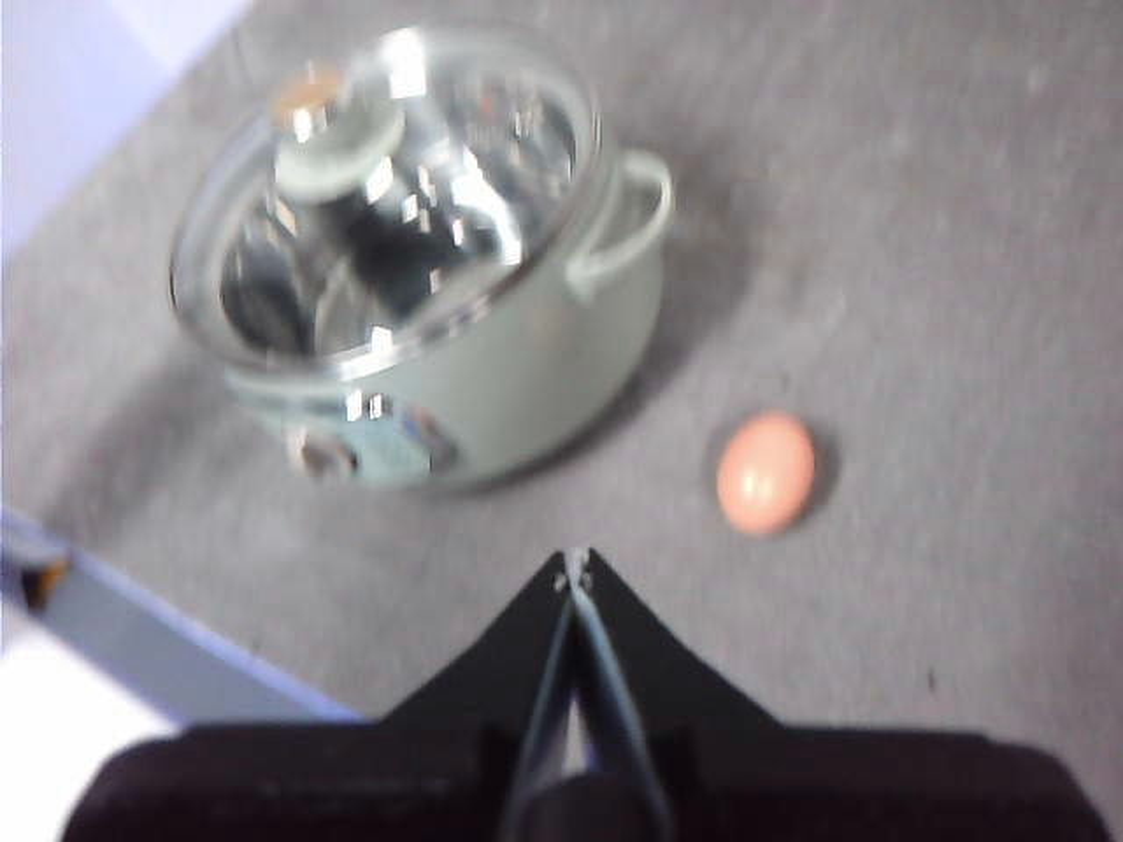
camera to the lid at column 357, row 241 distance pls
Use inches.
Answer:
Maybe 20.3 inches.
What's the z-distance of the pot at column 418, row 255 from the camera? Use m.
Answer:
0.529 metres, roughly.
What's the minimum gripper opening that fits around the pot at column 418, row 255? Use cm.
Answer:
Just about 22.8 centimetres.
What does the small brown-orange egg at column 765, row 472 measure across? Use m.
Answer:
It's about 0.044 metres across.
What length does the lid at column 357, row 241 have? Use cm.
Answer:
23.0 centimetres.
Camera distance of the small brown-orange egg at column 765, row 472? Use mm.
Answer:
About 367 millimetres.
